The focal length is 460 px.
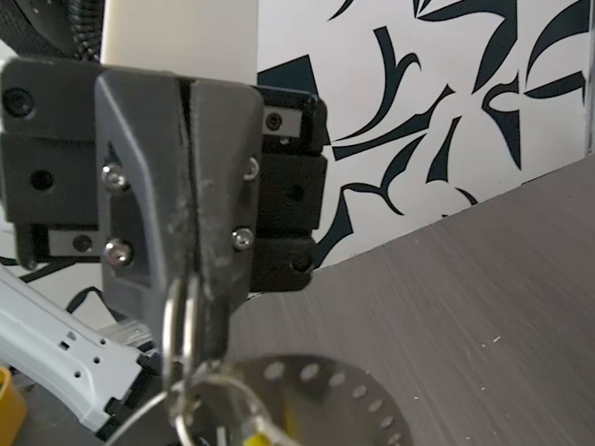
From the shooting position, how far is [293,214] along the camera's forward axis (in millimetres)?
171

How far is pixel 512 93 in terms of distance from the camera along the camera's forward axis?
0.74 m

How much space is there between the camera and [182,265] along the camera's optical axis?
83mm

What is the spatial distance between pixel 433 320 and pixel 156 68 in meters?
0.51

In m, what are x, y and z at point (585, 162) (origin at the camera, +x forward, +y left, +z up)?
(0.743, -0.493, 0.096)

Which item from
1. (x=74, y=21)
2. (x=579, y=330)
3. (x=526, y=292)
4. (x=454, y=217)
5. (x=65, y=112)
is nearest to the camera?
(x=65, y=112)

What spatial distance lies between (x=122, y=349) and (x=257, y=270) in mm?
326

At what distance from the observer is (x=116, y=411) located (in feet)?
1.35

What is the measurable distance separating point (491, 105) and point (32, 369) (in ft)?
2.33

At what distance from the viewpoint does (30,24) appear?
201mm

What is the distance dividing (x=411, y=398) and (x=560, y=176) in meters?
0.47

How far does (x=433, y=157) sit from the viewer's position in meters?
0.76

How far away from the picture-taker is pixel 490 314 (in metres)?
0.55

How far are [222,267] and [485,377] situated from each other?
1.602 ft

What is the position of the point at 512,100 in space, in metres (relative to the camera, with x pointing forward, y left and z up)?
(0.742, -0.363, 0.192)

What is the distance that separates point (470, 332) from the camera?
542 mm

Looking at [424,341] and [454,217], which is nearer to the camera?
[424,341]

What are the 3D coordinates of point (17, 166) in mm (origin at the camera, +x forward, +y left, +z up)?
(140, 82, 16)

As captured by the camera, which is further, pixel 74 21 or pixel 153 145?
pixel 74 21

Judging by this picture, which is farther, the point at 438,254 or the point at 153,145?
the point at 438,254

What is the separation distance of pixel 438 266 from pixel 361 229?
0.18 metres

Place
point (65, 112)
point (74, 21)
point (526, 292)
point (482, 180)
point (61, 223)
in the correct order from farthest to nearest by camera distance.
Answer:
1. point (482, 180)
2. point (526, 292)
3. point (74, 21)
4. point (61, 223)
5. point (65, 112)

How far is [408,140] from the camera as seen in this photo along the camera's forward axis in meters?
0.74
